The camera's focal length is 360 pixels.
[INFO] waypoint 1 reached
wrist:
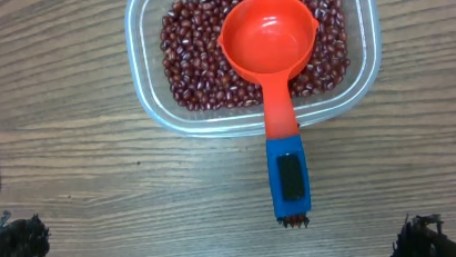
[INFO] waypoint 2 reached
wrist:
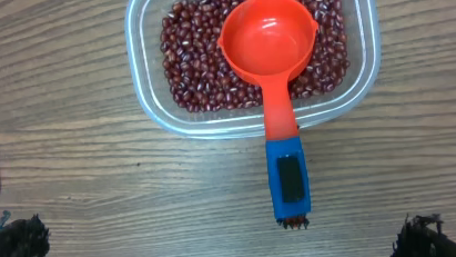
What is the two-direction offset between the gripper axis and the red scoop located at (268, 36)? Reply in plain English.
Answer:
3.2 cm to the right and 0.8 cm up in the tool frame.
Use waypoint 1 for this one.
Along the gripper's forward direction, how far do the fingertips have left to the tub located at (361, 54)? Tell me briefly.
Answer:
About 15.1 cm.
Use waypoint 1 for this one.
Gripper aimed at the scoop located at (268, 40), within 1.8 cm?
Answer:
No.
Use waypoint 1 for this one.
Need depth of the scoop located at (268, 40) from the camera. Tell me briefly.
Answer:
26.6 cm.
